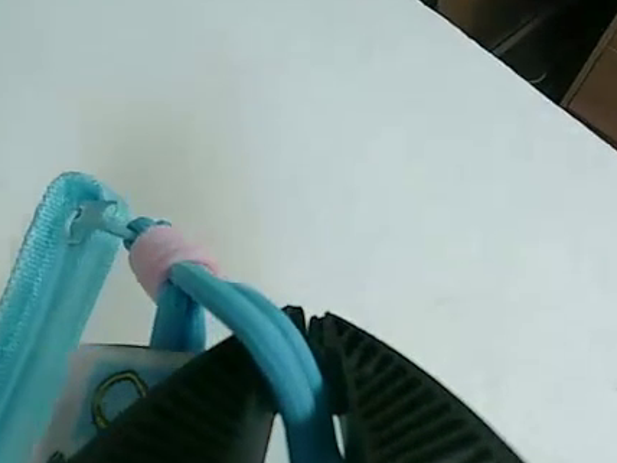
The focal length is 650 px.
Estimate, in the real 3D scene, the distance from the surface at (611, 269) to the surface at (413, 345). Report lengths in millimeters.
~150 millimeters
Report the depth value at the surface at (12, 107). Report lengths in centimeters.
~44.7 centimeters
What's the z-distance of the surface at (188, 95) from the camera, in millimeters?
~465 millimeters
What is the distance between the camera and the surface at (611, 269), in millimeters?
~420 millimeters
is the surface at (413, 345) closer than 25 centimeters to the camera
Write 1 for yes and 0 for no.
0
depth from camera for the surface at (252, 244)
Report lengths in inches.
~16.1 inches
